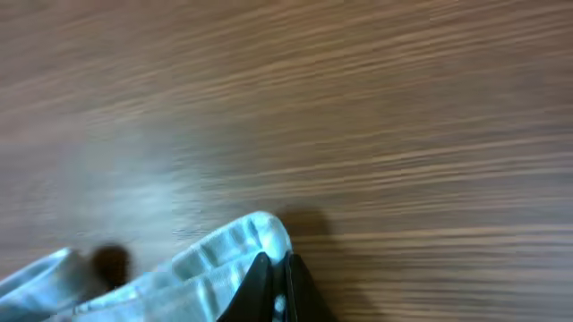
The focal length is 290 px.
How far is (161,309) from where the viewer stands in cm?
11.5

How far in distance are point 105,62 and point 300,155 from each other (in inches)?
4.49

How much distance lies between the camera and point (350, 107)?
11.0cm

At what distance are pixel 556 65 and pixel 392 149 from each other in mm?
58

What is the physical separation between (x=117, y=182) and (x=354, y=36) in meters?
0.122

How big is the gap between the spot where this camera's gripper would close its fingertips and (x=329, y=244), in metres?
0.020

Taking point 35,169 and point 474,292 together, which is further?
point 35,169

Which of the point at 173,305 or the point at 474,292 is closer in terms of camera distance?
the point at 474,292

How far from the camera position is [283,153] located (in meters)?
0.115

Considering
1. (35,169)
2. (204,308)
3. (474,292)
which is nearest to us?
(474,292)

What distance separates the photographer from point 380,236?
10.1 cm

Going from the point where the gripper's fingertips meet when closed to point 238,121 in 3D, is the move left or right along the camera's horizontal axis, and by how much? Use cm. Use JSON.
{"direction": "left", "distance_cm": 1.9}

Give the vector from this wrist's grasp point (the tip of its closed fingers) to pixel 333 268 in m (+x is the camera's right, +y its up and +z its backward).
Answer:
(0.018, -0.004, -0.009)

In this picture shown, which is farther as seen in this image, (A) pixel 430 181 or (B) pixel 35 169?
(B) pixel 35 169

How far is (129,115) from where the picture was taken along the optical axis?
0.452ft

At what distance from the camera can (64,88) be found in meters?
0.152

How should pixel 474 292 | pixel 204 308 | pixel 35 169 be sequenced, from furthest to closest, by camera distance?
pixel 35 169 → pixel 204 308 → pixel 474 292

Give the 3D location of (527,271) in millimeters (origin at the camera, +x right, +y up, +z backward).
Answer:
(75, -34, -88)

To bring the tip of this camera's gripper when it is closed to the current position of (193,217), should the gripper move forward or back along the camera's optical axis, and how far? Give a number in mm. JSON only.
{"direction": "forward", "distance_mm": 26}

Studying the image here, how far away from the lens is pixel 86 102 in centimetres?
14.7

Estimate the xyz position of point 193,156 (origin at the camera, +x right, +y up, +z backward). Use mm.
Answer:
(-39, 1, -125)

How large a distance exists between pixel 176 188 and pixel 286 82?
6.5cm

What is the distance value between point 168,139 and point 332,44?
8.1 centimetres

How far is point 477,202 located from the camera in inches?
3.71

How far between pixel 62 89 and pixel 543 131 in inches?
8.33

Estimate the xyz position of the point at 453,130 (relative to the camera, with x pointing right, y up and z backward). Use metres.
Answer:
(0.058, 0.010, -0.099)

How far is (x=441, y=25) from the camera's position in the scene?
10.5 centimetres
